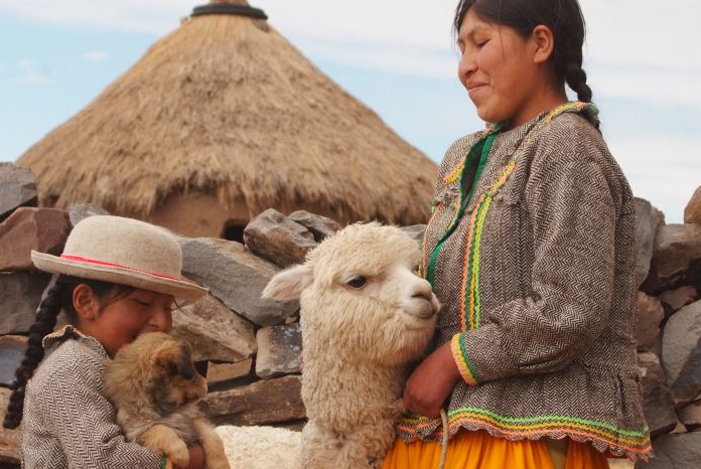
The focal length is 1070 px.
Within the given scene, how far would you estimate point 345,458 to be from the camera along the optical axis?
2.60 meters

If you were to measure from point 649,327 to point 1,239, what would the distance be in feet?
8.02

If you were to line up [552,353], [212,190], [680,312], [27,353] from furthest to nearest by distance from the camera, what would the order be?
1. [212,190]
2. [680,312]
3. [27,353]
4. [552,353]

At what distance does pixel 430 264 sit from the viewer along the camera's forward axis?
103 inches

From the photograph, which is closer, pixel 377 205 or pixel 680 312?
pixel 680 312

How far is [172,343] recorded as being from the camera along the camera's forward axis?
2.42 metres

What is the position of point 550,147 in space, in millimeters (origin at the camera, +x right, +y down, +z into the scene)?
(453, -197, 2420)

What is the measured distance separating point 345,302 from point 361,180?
7.94 meters

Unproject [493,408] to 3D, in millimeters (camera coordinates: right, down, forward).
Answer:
(317, 386, 2362)

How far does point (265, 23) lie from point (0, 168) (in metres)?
8.49

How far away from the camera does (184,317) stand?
414cm

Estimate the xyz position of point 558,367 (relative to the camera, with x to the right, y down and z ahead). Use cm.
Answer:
(46, 29, 234)

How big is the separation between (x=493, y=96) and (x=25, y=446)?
138 centimetres

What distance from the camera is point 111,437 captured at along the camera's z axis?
2.33 metres

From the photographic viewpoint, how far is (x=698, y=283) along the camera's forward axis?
396cm

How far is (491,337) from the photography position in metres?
2.33

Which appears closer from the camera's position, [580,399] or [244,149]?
[580,399]

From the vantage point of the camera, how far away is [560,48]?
2.58m

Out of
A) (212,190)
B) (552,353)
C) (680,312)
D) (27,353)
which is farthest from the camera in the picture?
(212,190)

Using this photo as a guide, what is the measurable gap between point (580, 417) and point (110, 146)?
8763 mm

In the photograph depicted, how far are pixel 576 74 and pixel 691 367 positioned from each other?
5.52 feet

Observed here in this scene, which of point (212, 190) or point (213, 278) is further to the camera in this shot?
point (212, 190)

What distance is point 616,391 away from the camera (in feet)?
7.86
